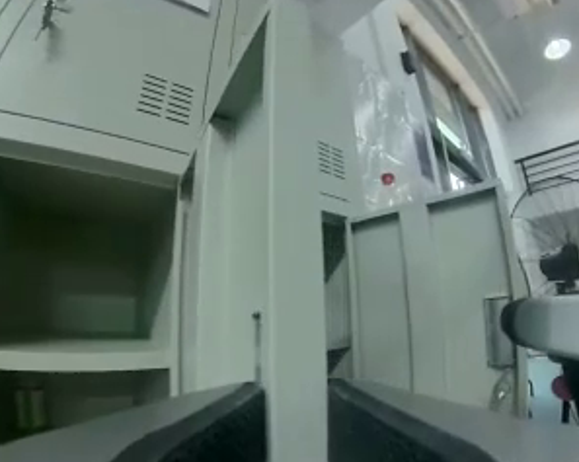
Give me the direct distance from the spot at (102,232) to the spot at (195,125). In centimeters, please.
Answer:
38.7
How far back from the lens is the spot at (307,451), in centimeters?
Answer:
8.7
Compared with the spot at (422,256), is the spot at (281,221) closer to the camera?
Answer:
yes
Distance, the spot at (307,451) to the spot at (188,231), in centimeters?
Answer:
27.0
Is the spot at (560,153) more than 800 centimeters from where the picture was taken?
Answer:
no
